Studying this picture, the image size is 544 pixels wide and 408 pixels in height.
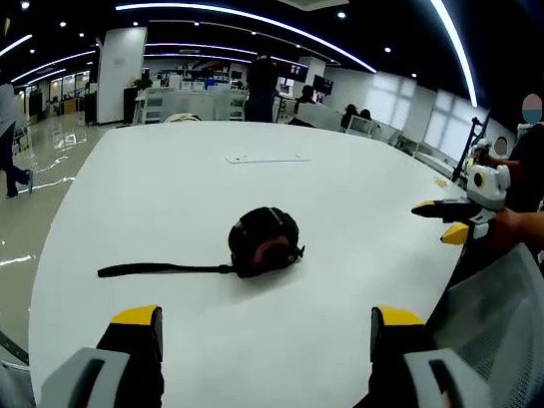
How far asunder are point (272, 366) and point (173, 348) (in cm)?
10.2

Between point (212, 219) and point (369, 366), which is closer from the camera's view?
point (369, 366)

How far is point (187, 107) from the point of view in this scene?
1131mm

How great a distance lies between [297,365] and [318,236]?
23.0 cm

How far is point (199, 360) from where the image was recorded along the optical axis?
0.508 ft

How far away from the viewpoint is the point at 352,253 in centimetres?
33.8

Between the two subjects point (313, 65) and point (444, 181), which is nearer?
point (444, 181)

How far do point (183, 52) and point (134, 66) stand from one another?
243.0 cm

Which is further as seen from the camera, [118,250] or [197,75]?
[197,75]

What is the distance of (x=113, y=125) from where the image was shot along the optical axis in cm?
364.2

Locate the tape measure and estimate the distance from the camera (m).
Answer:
(263, 241), 0.231 m

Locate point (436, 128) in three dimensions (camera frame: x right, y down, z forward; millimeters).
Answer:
(4441, -2144, 4140)

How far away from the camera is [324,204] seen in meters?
0.47

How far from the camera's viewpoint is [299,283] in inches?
10.51

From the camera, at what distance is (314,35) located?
4.16 meters

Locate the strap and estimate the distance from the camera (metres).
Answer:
(160, 269), 0.238 metres

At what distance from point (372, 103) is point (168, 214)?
6922 mm

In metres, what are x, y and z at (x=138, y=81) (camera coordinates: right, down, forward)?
(-2.129, -1.982, 2.421)

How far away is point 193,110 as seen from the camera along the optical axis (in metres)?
1.15
